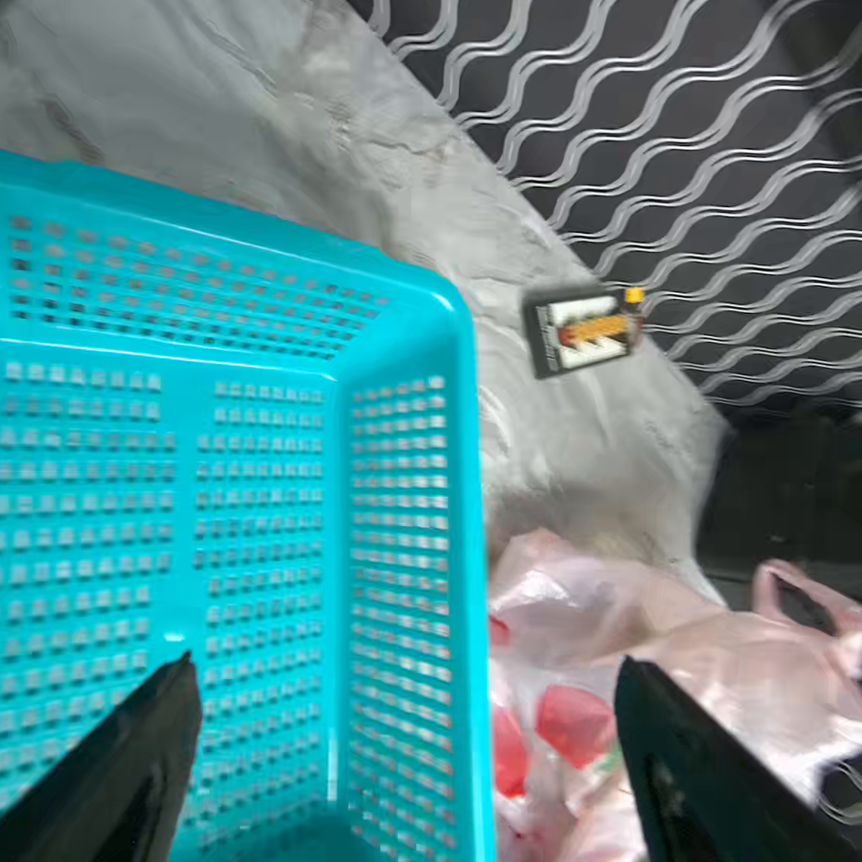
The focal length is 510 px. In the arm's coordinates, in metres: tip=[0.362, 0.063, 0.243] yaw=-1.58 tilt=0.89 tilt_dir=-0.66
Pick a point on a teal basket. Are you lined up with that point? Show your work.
Teal basket: pixel (110, 436)
Spot straight below the gripper: (159, 578)
Offset right in the picture ≈ -0.029 m
Offset up in the picture ≈ 0.070 m
Picture right, in the arm's axes = (cos(yaw), sin(yaw)) = (cos(-1.58), sin(-1.58)) = (-0.009, -1.000)
Picture up, in the arm's axes = (-sin(yaw), cos(yaw)) = (1.000, -0.009)
Move = offset right * picture right + offset up * picture up = -0.029 * (-0.009, -1.000) + 0.070 * (1.000, -0.009) = (0.070, 0.028) m
Goal = tip + move = (0.362, 0.063) + (0.070, 0.028) = (0.432, 0.091) m
Length of the move = sqrt(0.070^2 + 0.028^2) = 0.075 m
Lined up (within 0.02 m)? 0.075 >= 0.02, so no
